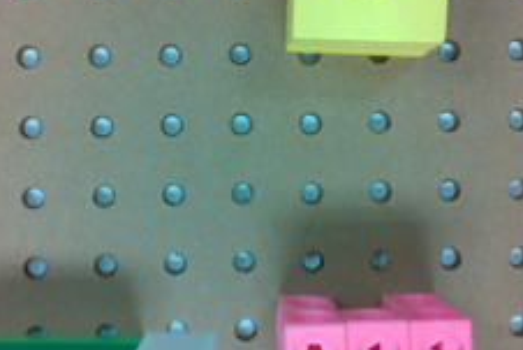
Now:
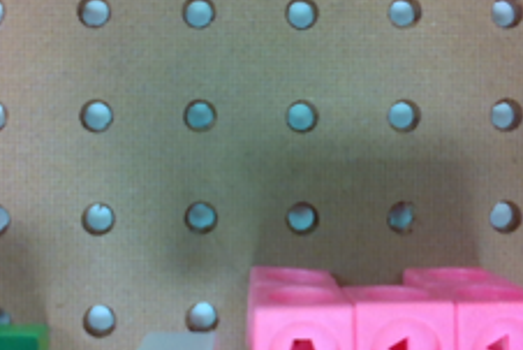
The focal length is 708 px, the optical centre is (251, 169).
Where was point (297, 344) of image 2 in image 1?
[311, 347]
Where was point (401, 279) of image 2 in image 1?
[380, 302]
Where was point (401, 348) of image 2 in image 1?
[376, 349]
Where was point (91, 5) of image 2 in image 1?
[169, 120]
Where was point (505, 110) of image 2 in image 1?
[449, 186]
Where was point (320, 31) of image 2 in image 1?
[323, 135]
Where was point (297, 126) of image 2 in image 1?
[308, 198]
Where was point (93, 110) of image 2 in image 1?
[171, 190]
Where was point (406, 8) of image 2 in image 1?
[380, 118]
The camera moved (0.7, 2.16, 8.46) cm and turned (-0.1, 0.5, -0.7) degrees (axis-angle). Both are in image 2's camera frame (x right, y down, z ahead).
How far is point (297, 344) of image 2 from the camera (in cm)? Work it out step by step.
Match in image 1: (311, 347)
Lens distortion: small
Corrected for the turn = (311, 347) rotated by (0.1, -0.5, 0.7) degrees = (303, 346)
Shift in x = 303 − 297 = 6 px, too small to triangulate
Estimated depth ≈ 14.1 cm
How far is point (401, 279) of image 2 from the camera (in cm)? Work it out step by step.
Match in image 1: (380, 302)
Lens distortion: small
Corrected for the turn = (380, 302) rotated by (0.1, -0.5, 0.7) degrees = (372, 302)
Shift in x = 372 − 401 = -29 px
Pixels from centre = 372 − 251 = 121 px
Depth = (focal length × move right − pixels from centre × move ahead) ÷ shift = (708 × 0.7 − 121 × 8.46) ÷ (-29) = (495.6 − 1023.66) ÷ (-29) = -528.06 ÷ (-29) = 18.2 cm
